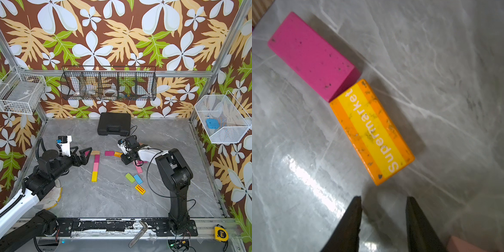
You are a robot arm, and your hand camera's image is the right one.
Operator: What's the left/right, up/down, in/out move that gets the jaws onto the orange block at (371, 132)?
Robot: Left: 0.3 in, then up: 1.7 in, then forward: 0.6 in
